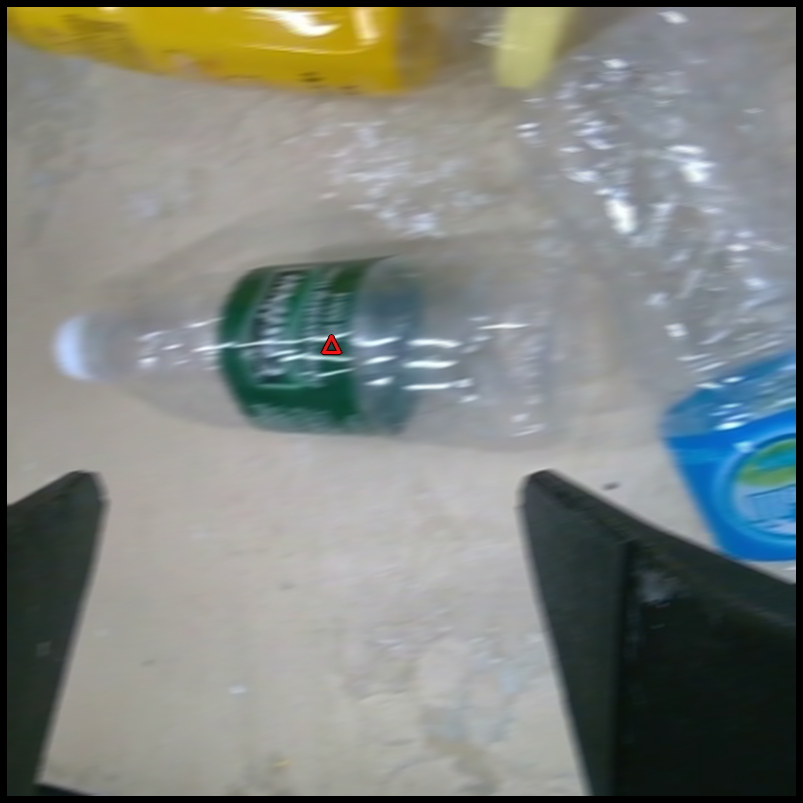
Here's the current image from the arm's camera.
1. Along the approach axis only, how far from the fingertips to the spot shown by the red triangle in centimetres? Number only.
8.0
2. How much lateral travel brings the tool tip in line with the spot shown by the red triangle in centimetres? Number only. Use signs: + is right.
0.6
